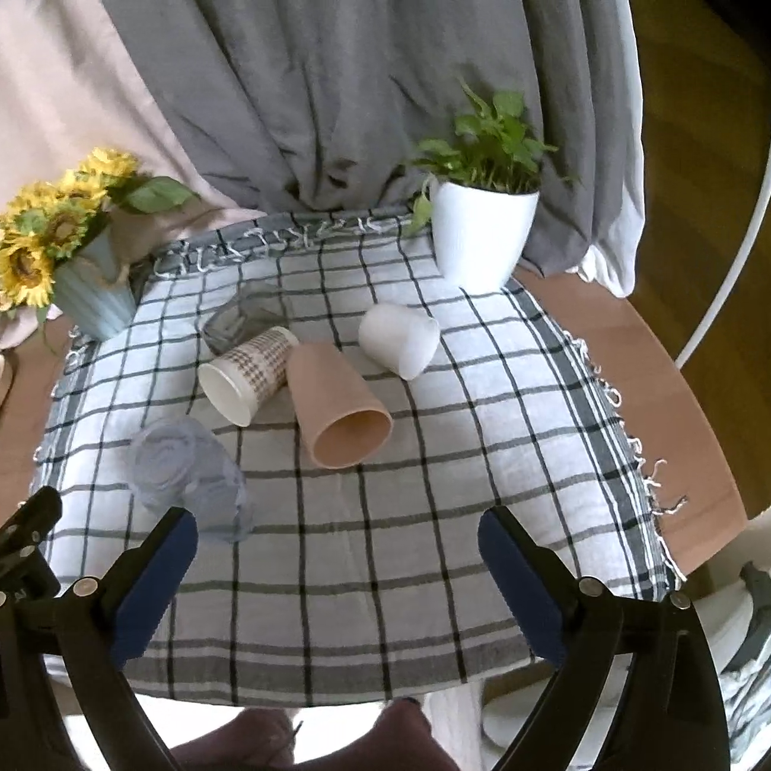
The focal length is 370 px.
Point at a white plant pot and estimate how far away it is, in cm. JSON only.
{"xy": [481, 228], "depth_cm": 37.0}
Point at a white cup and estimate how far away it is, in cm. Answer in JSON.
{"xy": [398, 335], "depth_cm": 34.2}
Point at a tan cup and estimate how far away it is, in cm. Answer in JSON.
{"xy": [323, 413], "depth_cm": 29.1}
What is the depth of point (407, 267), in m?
0.50
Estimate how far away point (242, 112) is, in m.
0.36
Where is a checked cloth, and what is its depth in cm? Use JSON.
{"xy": [359, 590], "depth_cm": 26.9}
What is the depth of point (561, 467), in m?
0.31
